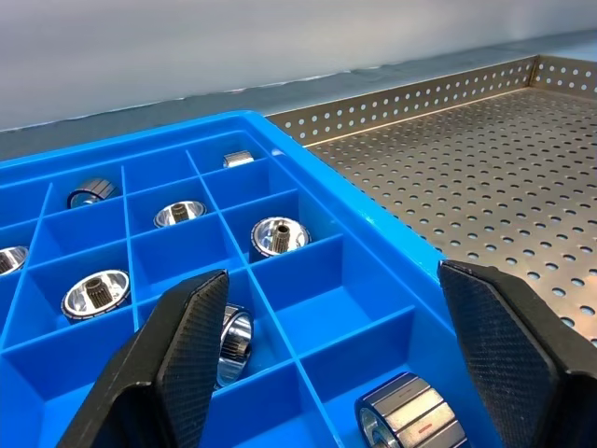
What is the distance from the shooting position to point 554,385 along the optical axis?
0.060 m

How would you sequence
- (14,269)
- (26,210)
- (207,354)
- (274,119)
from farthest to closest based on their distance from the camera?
(274,119) > (26,210) > (14,269) > (207,354)

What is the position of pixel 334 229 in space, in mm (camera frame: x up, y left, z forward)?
(-2, -17, 191)

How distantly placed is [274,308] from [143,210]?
10.9cm

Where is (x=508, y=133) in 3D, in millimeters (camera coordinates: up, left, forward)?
(98, -217, 384)

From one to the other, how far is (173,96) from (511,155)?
456mm

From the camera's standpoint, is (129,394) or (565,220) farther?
(565,220)

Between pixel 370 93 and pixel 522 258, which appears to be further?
pixel 370 93

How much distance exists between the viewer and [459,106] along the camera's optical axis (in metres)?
0.460

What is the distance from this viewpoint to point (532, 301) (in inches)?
2.91

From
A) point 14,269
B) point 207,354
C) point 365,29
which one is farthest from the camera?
point 365,29

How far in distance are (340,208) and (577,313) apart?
0.135 metres

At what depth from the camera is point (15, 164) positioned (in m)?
0.239

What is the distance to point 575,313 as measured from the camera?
0.623 ft

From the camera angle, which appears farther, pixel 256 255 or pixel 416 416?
pixel 256 255

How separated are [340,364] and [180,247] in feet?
0.377

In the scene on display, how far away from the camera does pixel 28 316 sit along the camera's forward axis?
0.161 m

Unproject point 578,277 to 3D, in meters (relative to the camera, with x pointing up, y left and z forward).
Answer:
(-0.030, -0.160, 0.211)

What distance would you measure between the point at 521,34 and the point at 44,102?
836 millimetres

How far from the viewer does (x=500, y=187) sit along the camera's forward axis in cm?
29.7

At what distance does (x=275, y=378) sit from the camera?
128 millimetres

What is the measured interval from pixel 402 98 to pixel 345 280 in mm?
320

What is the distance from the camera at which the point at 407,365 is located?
0.515ft
